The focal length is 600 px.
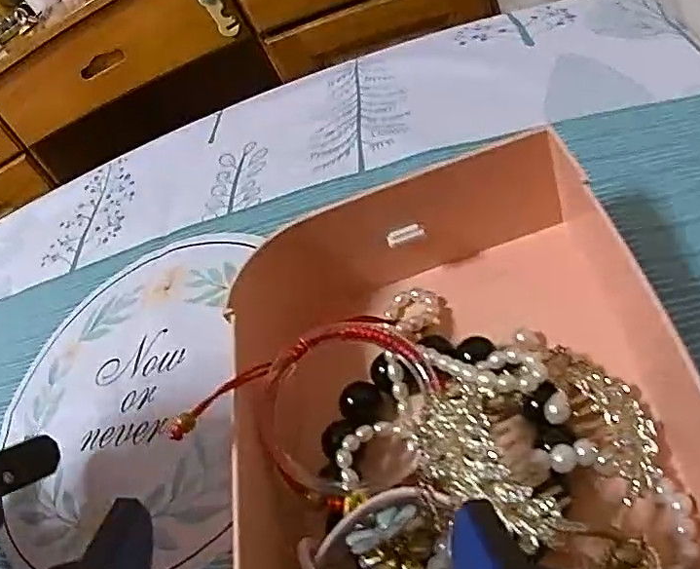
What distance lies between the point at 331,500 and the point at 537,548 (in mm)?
64

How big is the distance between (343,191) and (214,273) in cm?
7.8

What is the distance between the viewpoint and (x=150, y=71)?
34.33 inches

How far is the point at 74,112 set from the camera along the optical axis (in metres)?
0.919

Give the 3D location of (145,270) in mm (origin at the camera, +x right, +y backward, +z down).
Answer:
(-118, -332, -10)

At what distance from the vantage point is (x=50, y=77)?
2.845 feet

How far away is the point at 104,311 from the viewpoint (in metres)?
0.323

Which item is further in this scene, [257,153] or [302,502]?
[257,153]

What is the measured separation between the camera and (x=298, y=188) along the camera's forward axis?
0.324 m

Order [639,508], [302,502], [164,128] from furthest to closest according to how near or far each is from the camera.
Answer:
[164,128]
[302,502]
[639,508]

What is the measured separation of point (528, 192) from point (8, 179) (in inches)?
42.77

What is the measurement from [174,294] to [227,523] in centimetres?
13.9

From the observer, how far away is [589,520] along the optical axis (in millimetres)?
145

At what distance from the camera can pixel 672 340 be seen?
5.40 inches

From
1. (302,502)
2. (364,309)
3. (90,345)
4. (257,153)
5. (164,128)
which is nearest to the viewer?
(302,502)

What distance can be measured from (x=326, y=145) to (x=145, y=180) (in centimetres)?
14.8

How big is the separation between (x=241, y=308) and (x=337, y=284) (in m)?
0.047

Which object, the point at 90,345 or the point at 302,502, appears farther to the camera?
the point at 90,345

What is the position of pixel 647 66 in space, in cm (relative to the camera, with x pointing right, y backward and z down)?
(16.5, -28.5, -12.3)

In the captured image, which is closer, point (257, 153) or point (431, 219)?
point (431, 219)

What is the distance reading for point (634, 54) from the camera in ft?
0.974

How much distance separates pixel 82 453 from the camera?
255mm

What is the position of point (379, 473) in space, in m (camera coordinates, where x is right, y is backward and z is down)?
(0.010, -0.188, 0.061)
